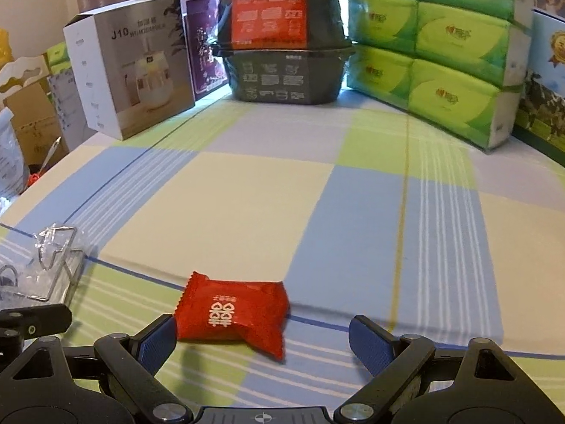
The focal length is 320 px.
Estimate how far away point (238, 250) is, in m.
0.226
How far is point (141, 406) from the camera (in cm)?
5.8
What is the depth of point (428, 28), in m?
0.294
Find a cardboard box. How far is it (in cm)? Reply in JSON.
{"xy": [127, 50], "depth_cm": 32.8}
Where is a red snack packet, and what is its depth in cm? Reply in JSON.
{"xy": [212, 310], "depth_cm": 17.0}
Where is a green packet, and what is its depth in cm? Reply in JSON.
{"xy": [459, 102], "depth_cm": 31.0}
